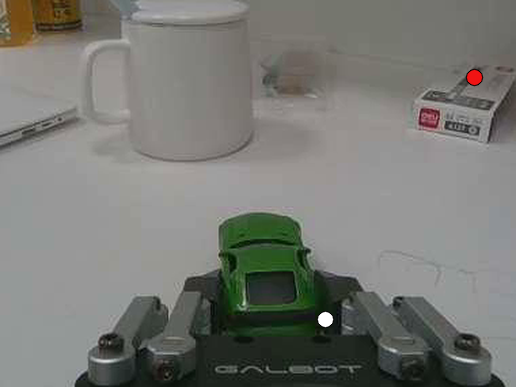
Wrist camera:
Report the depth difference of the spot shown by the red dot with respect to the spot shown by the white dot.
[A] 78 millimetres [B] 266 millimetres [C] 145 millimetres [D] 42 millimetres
[B] 266 millimetres

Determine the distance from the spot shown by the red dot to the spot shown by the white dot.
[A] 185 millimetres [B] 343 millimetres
[B] 343 millimetres

